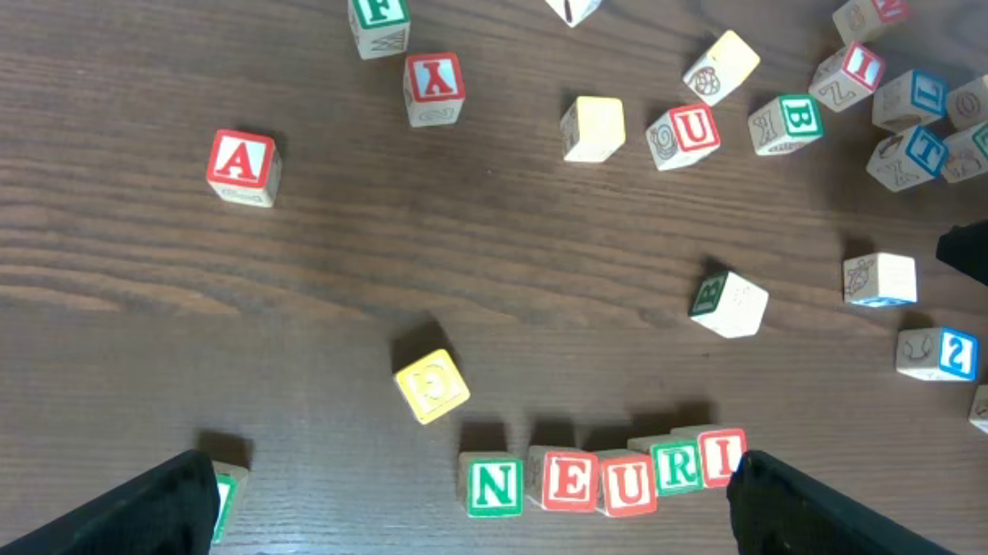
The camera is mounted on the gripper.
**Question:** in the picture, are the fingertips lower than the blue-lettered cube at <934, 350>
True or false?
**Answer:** true

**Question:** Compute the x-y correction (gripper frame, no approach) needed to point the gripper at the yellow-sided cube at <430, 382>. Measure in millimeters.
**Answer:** left 20 mm and down 92 mm

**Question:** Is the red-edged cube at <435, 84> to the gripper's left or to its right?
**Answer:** left

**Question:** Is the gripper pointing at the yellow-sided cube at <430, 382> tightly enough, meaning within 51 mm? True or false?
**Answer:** false

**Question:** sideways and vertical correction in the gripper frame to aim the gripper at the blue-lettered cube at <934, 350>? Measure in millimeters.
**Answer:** right 308 mm and down 113 mm

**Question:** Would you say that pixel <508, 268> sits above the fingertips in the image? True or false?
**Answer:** true

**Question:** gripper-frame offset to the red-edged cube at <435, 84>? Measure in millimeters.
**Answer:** left 20 mm, up 47 mm and forward 258 mm

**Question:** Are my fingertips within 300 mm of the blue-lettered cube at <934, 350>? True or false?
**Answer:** false

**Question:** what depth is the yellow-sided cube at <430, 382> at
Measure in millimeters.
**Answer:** 279 mm

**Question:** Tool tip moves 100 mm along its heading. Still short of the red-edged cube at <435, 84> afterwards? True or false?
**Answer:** true

